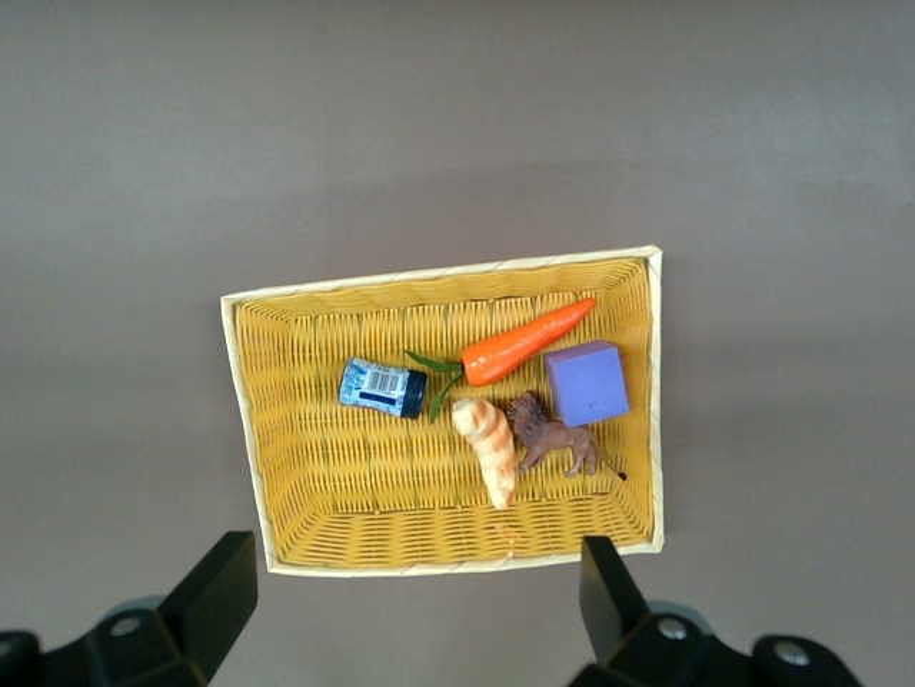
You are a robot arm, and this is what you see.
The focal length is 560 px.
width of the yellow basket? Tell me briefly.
Just about 37.9cm.
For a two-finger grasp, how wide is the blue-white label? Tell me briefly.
Best guess: 4.0cm.
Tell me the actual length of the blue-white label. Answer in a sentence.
That's around 6.0cm.
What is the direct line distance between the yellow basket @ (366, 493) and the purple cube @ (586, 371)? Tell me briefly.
Roughly 26.3cm.
